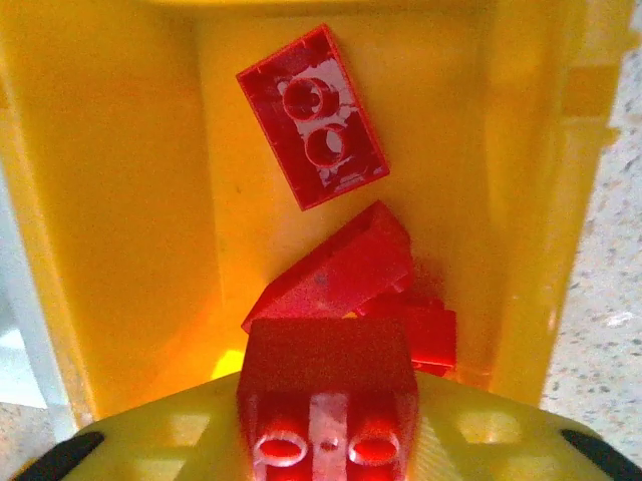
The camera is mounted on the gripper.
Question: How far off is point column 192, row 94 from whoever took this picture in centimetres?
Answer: about 13.7 cm

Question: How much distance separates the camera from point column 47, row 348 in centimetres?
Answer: about 10.5 cm

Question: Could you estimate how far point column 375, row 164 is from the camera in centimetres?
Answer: about 12.9 cm

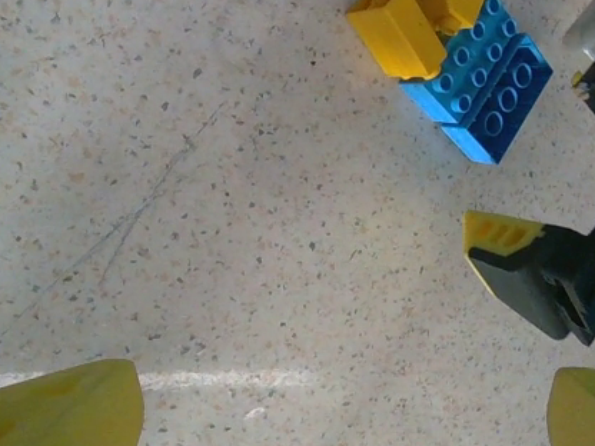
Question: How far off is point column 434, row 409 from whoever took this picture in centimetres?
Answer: about 33.6 cm

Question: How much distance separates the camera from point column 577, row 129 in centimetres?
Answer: about 34.6 cm

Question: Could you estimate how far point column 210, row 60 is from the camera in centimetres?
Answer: about 22.8 cm

